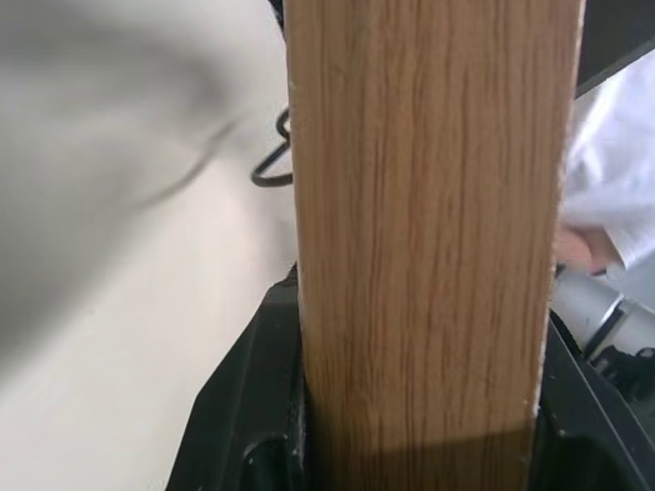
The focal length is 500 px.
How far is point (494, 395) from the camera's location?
60 mm

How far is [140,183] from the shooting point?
0.280m

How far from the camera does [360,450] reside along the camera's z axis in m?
0.063

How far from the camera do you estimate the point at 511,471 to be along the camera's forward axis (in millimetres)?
62

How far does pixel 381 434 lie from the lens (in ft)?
0.202

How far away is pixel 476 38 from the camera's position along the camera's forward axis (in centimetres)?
5.6

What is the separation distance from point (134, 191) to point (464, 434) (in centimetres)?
25.1

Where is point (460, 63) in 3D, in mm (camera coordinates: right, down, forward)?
(15, -21, 56)

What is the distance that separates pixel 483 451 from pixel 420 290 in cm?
2.2

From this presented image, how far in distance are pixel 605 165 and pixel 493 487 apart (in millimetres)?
814

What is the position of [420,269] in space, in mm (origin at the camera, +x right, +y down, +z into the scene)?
(11, 3, 59)

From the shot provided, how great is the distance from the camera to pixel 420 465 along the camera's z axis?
62 mm

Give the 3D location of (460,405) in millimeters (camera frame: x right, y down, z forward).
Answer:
(16, 20, 60)

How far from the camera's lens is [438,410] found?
2.37 inches

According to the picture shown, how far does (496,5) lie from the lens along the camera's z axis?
0.055 m

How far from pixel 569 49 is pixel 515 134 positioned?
12mm
